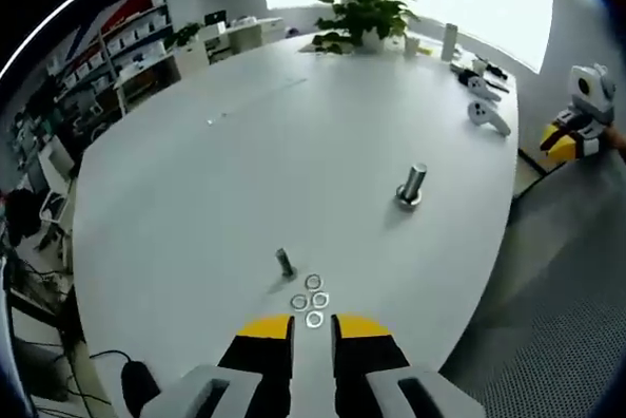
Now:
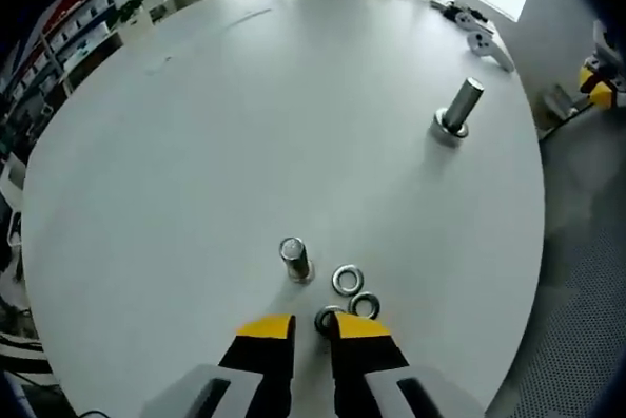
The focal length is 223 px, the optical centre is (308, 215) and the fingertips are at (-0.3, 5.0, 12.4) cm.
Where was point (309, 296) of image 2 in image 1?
[291, 289]
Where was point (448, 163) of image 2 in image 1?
[401, 223]
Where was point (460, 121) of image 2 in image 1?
[413, 194]
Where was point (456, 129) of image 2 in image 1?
[412, 200]
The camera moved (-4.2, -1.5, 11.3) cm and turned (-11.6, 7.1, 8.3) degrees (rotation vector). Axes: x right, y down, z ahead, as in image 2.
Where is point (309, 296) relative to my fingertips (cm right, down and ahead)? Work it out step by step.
In image 1: (291, 289)
Lens distortion: small
Without the rotation = (291, 289) rotated by (11.6, -7.1, -8.3) degrees = (272, 246)
Shift in y = 246 - 296 = -50 px
Pixels from centre = 246 - 215 = 31 px
Depth = (focal length * move down - pixels from centre * move ahead) / shift = (223 * (-1.5) - 31 * 11.3) / (-50) = (-334.5 - 350.3) / (-50) = -684.8 / (-50) = 13.7 cm
Right of the camera ~ 0.1 cm
Down from the camera ~ 5.2 cm
Offset = (right, down, depth) - fingertips = (0.1, 5.2, 13.7) - (-0.3, 5.0, 12.4) = (0.4, 0.2, 1.3) cm
Between the fingers? maybe
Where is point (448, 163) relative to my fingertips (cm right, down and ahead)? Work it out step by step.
In image 1: (401, 223)
Lens distortion: too large to triangulate
Estimated depth ~ 16.7 cm
Right of the camera ~ 12.5 cm
Down from the camera ~ -4.7 cm
Offset = (right, down, depth) - fingertips = (12.5, -4.7, 16.7) - (-0.3, 5.0, 12.4) = (12.8, -9.7, 4.3) cm
Between the fingers? no
